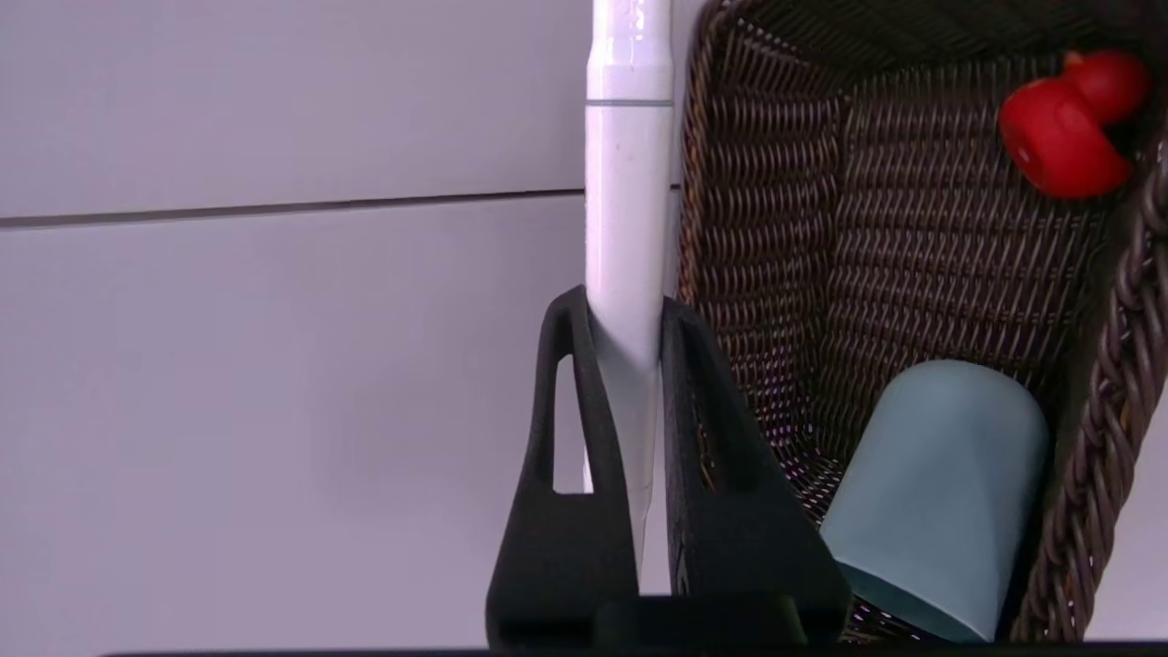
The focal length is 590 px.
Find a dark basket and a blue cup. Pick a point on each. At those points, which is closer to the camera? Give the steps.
Dark basket: pixel (757, 182), depth ~ 31.5 cm
Blue cup: pixel (941, 493), depth ~ 23.1 cm
Comparison: 23.1 < 31.5
Closer: blue cup
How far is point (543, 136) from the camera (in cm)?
27.1
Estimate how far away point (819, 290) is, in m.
0.351
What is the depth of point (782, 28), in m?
0.277
